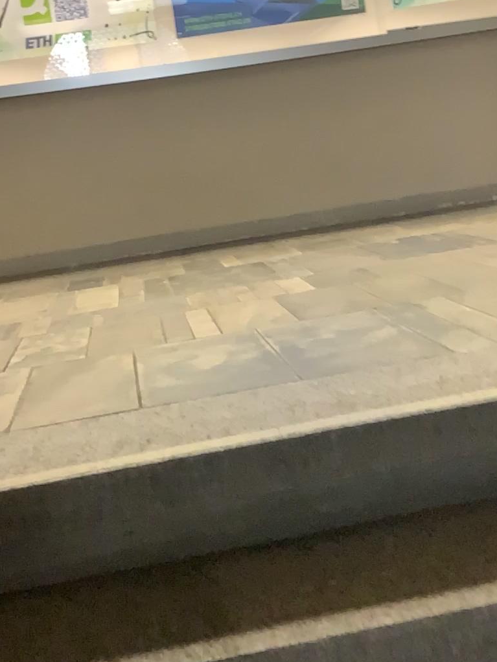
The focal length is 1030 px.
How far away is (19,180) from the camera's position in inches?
175

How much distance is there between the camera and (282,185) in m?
4.59

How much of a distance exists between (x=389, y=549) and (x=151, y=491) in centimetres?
34

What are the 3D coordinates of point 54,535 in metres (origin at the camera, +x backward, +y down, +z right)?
(-1.47, 0.29, -0.27)

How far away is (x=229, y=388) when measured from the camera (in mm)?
1788

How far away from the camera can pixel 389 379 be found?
168 centimetres

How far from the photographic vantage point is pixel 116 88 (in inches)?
173

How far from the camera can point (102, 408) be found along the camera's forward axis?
1.79 meters

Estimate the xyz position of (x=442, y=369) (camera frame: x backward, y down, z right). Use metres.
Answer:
(-1.70, 0.06, 0.32)

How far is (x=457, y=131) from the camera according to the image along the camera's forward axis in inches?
183

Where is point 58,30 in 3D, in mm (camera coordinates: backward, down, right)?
(-4323, -1273, -801)

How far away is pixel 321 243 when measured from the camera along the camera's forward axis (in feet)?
13.6

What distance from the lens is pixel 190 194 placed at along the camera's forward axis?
455 centimetres
